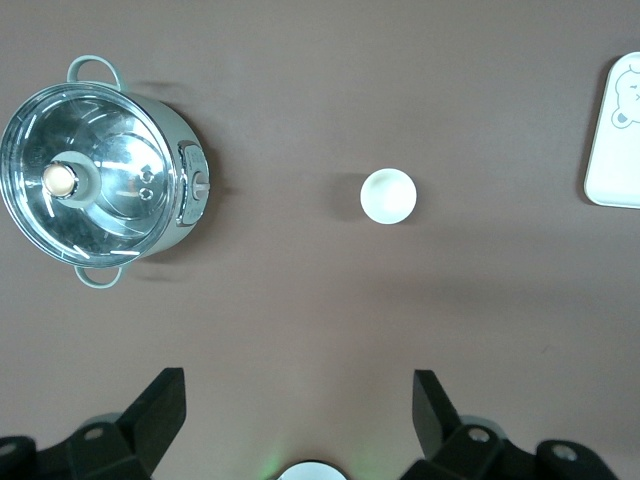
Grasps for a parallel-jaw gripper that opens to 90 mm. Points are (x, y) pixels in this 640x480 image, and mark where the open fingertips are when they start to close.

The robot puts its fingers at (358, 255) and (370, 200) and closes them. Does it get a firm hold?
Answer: No

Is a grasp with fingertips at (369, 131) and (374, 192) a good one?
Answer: No

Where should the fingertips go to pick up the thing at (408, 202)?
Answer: [[369, 220], [402, 169]]

